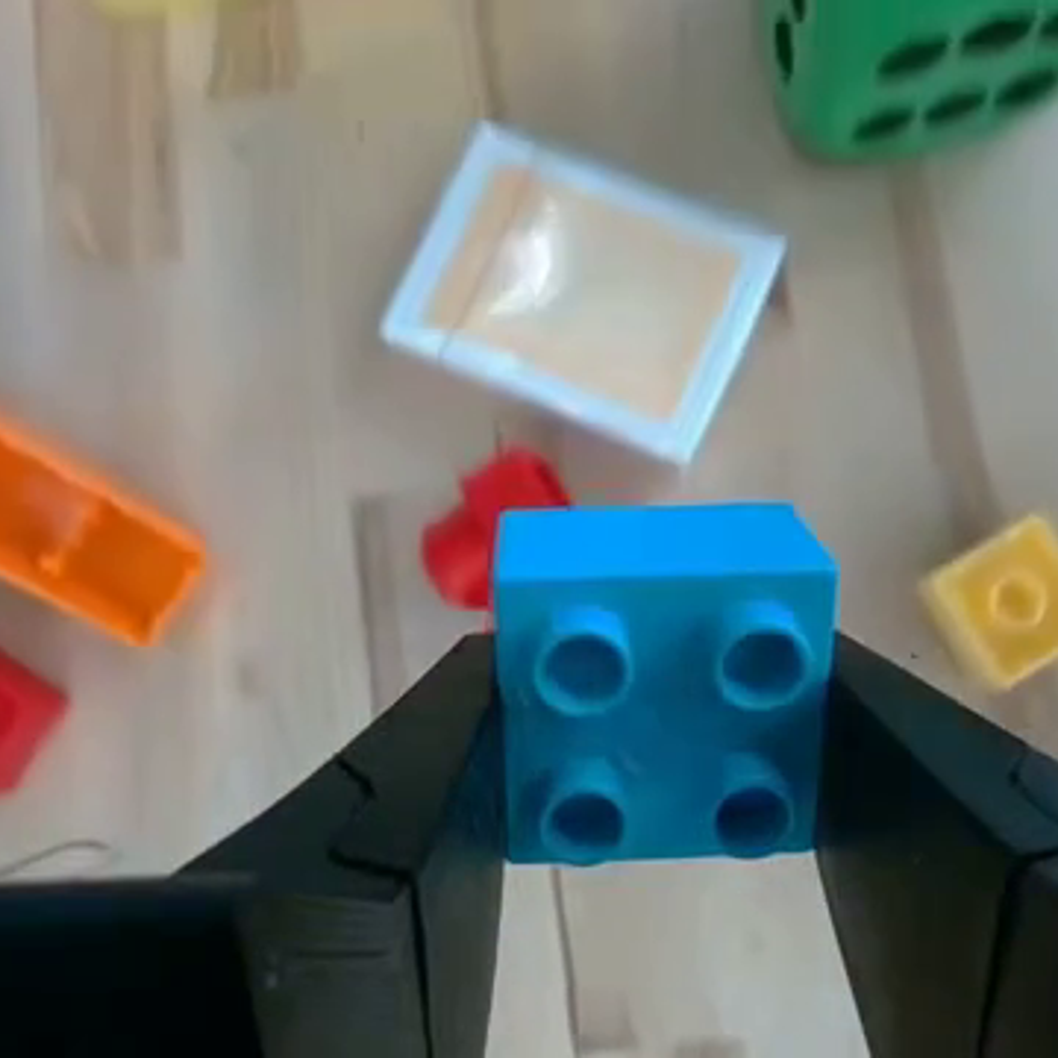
The width of the blue block is 3 cm.
Measured from the camera, the blue block is 9 cm away.
